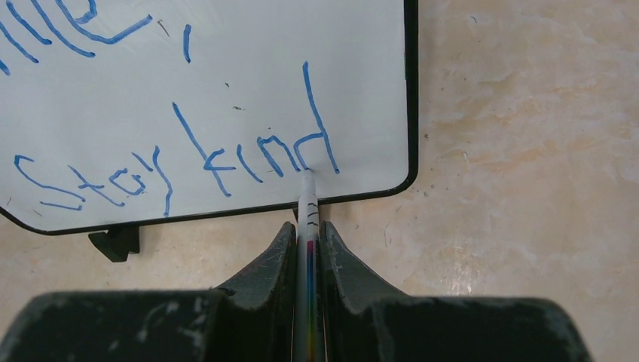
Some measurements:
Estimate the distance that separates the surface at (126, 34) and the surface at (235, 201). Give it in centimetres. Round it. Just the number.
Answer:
12
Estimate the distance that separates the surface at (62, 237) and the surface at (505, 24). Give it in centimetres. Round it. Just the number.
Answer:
40
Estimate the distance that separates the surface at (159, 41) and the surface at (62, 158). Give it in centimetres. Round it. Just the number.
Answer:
11
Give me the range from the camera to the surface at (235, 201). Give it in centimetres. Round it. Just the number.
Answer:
22
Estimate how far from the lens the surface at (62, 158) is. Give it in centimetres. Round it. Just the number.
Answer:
20
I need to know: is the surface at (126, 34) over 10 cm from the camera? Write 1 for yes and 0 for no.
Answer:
1
